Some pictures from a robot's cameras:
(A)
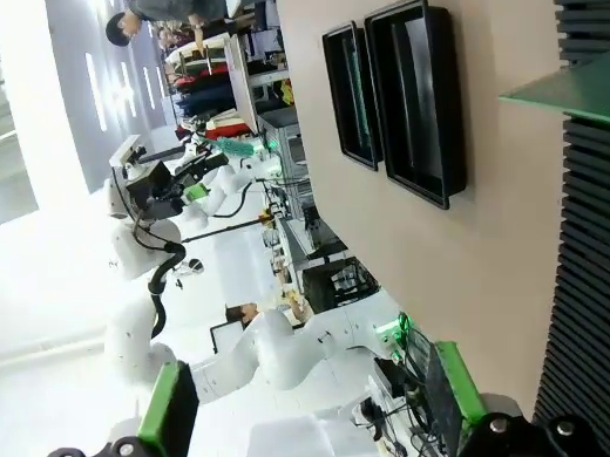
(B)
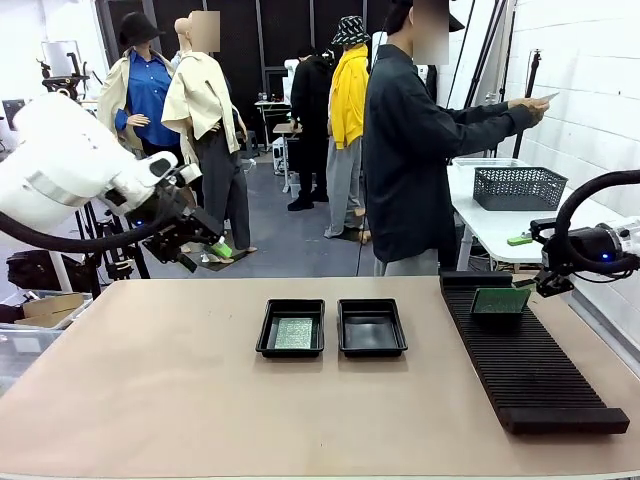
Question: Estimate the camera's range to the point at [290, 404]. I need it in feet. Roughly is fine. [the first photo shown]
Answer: Roughly 10 ft.

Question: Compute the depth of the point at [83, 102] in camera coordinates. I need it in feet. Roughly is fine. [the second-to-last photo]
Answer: Roughly 13 ft.

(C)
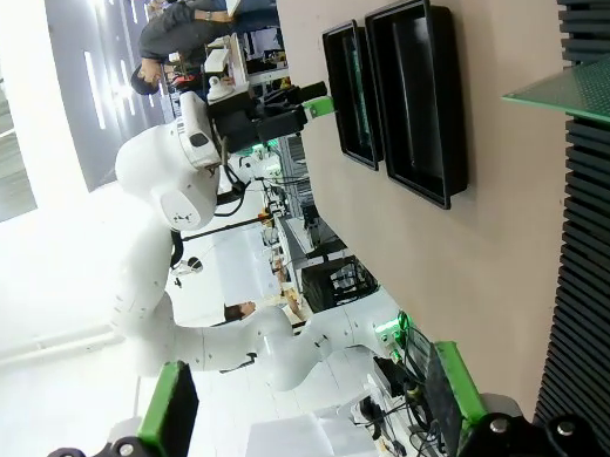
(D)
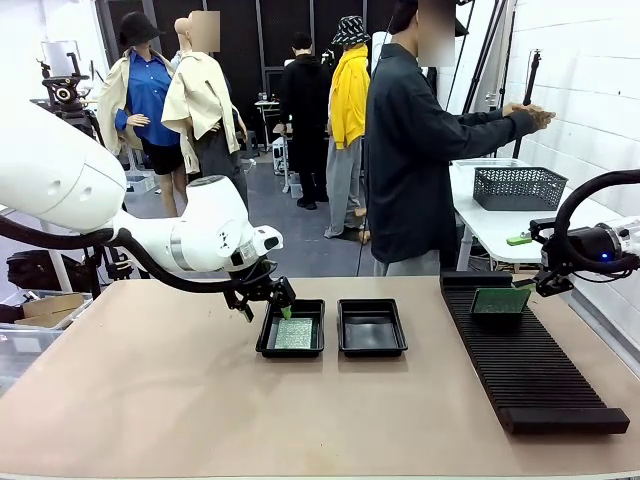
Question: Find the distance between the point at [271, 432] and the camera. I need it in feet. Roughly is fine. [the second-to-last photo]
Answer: Roughly 4 ft.

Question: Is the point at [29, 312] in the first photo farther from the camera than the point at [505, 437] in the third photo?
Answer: Yes.

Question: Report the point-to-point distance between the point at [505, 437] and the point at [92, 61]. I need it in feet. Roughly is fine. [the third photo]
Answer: Roughly 18 ft.

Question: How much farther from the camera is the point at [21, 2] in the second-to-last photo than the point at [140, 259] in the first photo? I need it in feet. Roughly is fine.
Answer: 7 ft.

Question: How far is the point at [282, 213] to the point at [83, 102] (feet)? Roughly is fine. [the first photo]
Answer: Roughly 9 ft.

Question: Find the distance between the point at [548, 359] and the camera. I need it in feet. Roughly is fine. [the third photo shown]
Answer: Roughly 1 ft.

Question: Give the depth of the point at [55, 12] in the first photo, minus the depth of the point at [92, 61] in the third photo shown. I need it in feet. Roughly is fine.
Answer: -4 ft.

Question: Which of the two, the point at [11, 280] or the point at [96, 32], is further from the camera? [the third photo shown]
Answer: The point at [96, 32].

